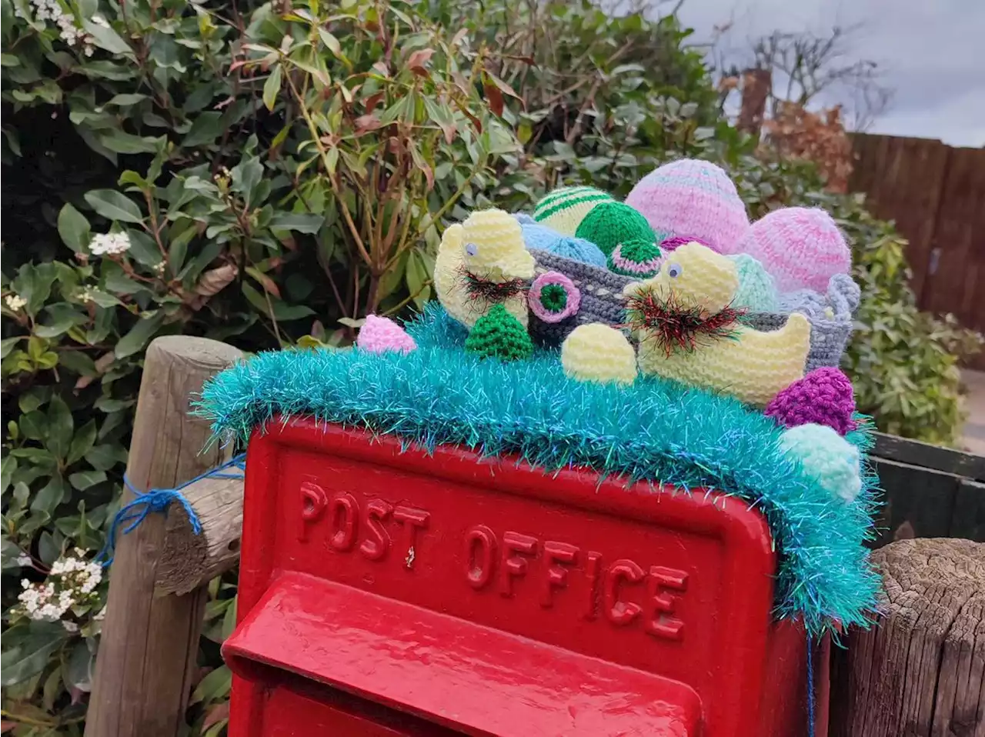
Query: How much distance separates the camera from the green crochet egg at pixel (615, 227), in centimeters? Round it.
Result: 72
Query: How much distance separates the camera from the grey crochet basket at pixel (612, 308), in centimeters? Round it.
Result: 69
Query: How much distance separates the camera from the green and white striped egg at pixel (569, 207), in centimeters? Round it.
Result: 79
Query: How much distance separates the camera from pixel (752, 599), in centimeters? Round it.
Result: 55
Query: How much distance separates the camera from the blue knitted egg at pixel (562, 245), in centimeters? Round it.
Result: 72
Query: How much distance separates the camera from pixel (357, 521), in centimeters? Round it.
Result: 64
